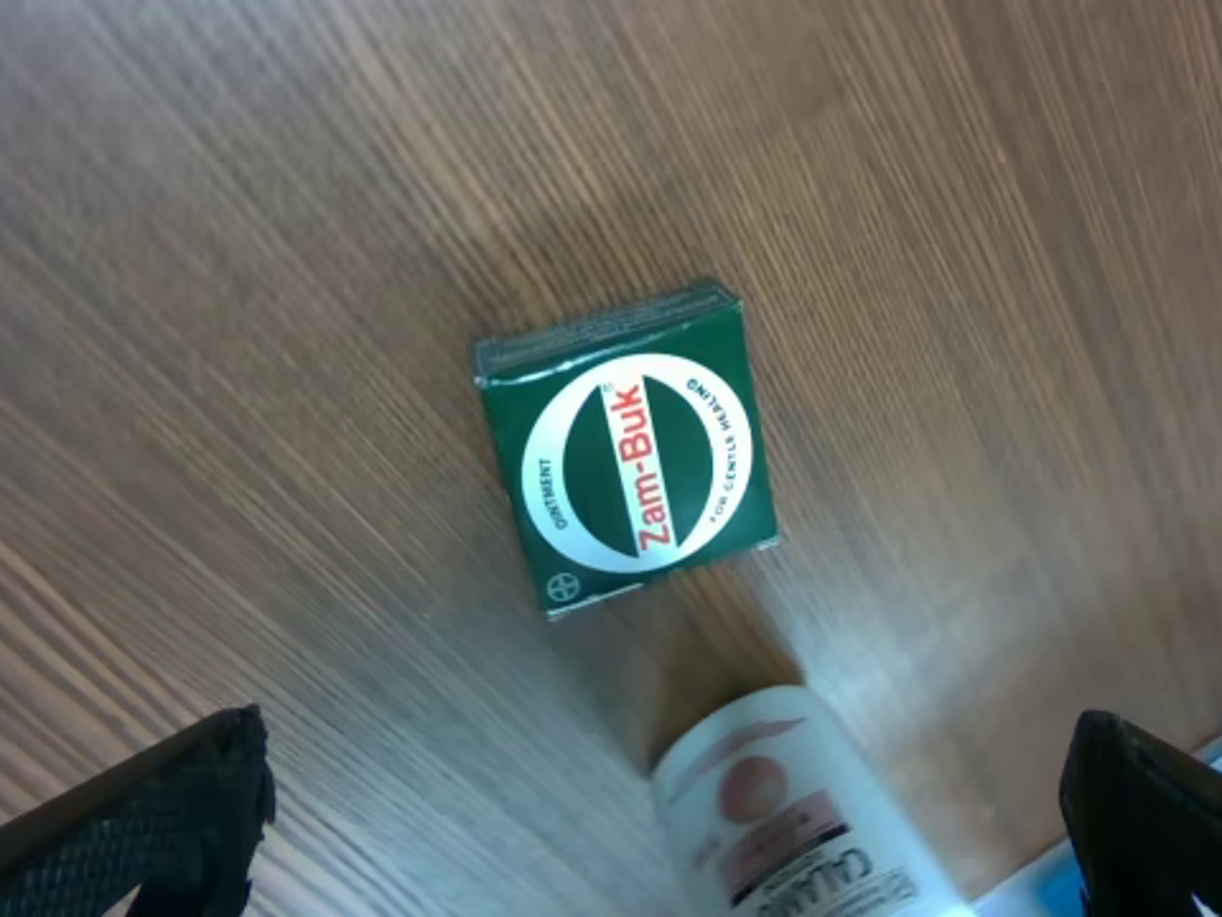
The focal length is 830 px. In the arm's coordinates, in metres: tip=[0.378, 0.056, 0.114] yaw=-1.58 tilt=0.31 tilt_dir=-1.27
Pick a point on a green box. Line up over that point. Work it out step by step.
Green box: pixel (622, 406)
Going straight down, the gripper lands at: (536, 455)
Gap right in the picture: about 0.020 m
Gap up in the picture: about 0.010 m
Picture right, in the arm's axes = (cos(yaw), sin(yaw)) = (cos(-1.58), sin(-1.58)) = (-0.009, -1.000)
Picture up, in the arm's axes = (-sin(yaw), cos(yaw)) = (1.000, -0.009)
Move = gap right * picture right + gap up * picture up = 0.020 * (-0.009, -1.000) + 0.010 * (1.000, -0.009) = (0.010, -0.020) m
Goal = tip + move = (0.378, 0.056) + (0.010, -0.020) = (0.388, 0.036) m
Distance to move = sqrt(0.010^2 + (-0.020)^2) = 0.022 m
Lined up before moving (within 0.02 m)? 0.022 >= 0.02, so no
